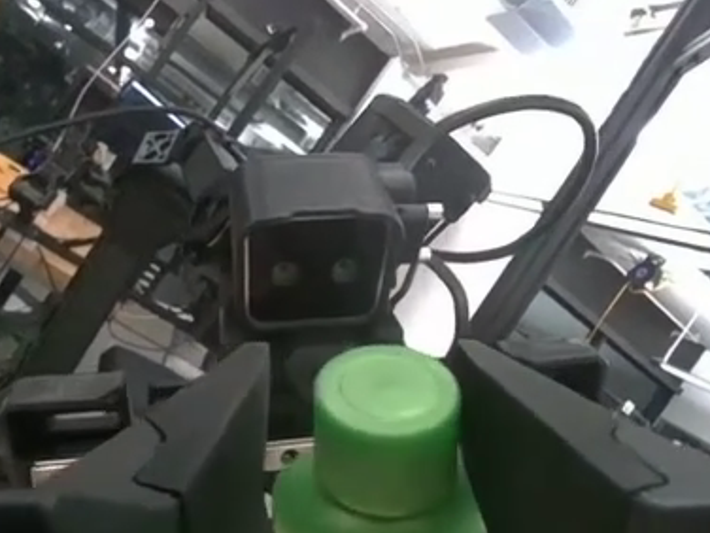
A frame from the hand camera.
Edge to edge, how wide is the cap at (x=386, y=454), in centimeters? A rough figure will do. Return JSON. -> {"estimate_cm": 2}
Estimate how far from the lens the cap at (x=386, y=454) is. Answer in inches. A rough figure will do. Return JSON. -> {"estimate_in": 3}
